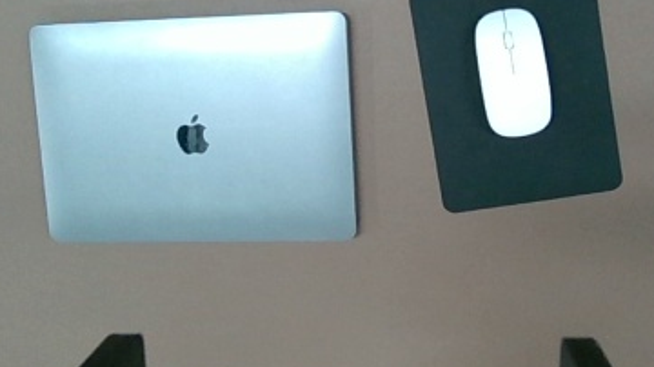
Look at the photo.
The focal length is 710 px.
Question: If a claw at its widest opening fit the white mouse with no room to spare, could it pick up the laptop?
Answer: No

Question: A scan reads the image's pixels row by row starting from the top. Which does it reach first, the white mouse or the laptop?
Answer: The white mouse

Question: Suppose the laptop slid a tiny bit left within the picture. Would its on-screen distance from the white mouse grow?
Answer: Yes

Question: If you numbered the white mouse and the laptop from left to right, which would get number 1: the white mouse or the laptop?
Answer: The laptop

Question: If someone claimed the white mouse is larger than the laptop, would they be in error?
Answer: Yes

